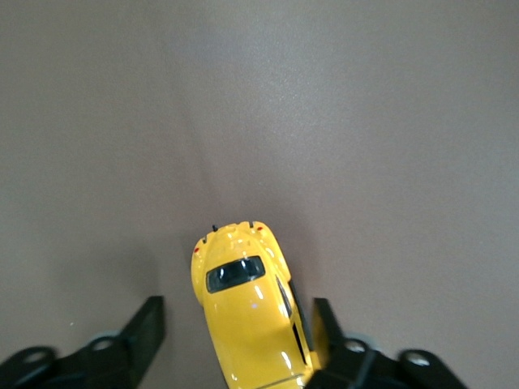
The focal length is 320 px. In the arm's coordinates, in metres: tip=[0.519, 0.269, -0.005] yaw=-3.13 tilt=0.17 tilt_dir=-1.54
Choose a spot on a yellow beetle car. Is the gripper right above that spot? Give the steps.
Yellow beetle car: at (240, 273)
Where the gripper would land: (240, 309)
Error right in the image ≈ 0.002 m
Error up in the image ≈ 0.025 m
Image right, in the arm's axes = (cos(yaw), sin(yaw)) = (cos(-3.13), sin(-3.13)) = (-1.000, -0.012)
Image up, in the arm's axes = (-sin(yaw), cos(yaw)) = (0.012, -1.000)
Move = error right × image right + error up × image up = 0.002 × (-1.000, -0.012) + 0.025 × (0.012, -1.000) = (-0.002, -0.025) m
Goal = tip + move = (0.519, 0.269) + (-0.002, -0.025) = (0.517, 0.244) m
Length of the move = √((-0.002)² + (-0.025)²) = 0.025 m
Lined up (within 0.02 m)? 0.025 ≥ 0.02, so no
